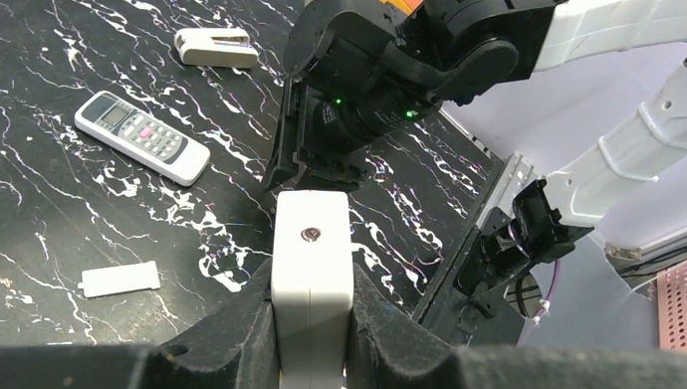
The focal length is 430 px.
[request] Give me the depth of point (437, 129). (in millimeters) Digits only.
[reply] 762
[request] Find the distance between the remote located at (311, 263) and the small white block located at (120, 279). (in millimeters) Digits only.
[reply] 329
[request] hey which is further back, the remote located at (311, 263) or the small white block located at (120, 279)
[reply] small white block
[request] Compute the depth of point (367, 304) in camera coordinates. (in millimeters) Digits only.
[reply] 103
